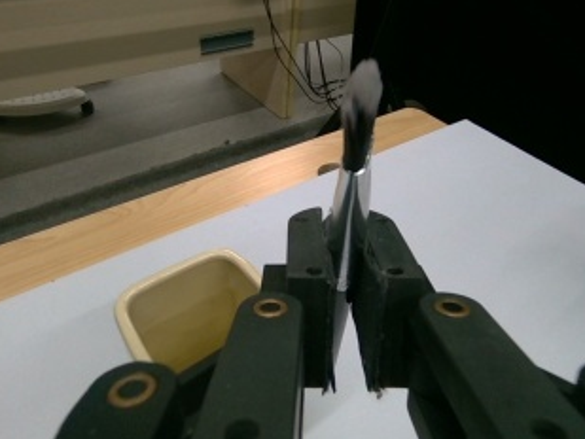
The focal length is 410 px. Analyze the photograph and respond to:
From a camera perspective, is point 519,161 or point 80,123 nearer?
point 519,161

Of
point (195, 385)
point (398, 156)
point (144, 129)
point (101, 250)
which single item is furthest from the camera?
point (144, 129)

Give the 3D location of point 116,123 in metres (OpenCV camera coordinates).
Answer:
(-0.719, -0.391, 1.679)

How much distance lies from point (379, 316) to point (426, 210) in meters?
0.415

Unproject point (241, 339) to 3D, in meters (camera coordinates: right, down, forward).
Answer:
(-0.008, 0.018, 0.063)

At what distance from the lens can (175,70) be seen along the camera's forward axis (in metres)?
2.076

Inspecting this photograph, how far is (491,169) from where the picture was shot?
0.540m

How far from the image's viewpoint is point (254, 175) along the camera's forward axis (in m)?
0.531

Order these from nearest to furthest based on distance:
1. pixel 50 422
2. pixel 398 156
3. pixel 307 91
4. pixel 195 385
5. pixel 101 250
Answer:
pixel 195 385 < pixel 50 422 < pixel 101 250 < pixel 398 156 < pixel 307 91

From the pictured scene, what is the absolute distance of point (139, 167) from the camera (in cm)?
148.0

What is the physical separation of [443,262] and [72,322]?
343mm

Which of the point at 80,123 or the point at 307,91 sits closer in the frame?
the point at 80,123

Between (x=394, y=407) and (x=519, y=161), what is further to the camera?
(x=519, y=161)

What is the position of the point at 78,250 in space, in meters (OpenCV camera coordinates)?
(-0.218, 0.032, 0.419)

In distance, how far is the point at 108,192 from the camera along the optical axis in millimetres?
1373

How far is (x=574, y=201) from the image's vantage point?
49.7 cm

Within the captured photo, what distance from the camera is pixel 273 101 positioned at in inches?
71.58

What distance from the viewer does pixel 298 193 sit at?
1.560 feet

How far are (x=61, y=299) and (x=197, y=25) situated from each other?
1239 millimetres

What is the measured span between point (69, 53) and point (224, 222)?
1.075 m

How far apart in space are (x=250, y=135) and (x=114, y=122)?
567mm

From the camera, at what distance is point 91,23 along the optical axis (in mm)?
1185

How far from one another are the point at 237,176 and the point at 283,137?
3.928 feet
